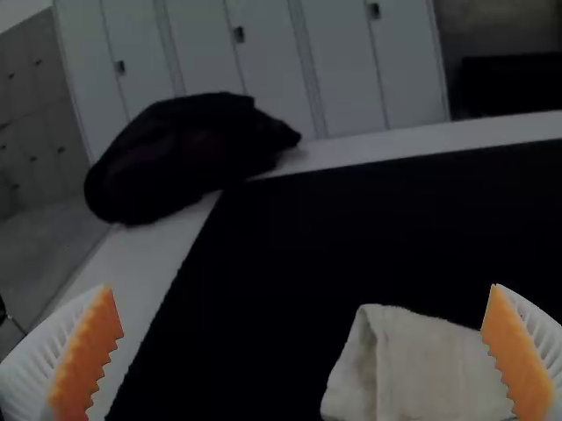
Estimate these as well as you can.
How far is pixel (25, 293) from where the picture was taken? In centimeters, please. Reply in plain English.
Measured from the camera, pixel (25, 293) is 232 centimeters away.
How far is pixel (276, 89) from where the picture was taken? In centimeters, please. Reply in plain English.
Measured from the camera, pixel (276, 89) is 339 centimeters away.
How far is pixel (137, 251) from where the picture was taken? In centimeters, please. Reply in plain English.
Measured from the camera, pixel (137, 251) is 75 centimeters away.
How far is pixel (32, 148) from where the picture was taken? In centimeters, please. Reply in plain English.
Measured from the camera, pixel (32, 148) is 360 centimeters away.
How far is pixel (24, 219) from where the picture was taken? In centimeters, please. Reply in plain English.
Measured from the camera, pixel (24, 219) is 365 centimeters away.
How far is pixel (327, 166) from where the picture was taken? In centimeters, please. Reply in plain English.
Measured from the camera, pixel (327, 166) is 94 centimeters away.
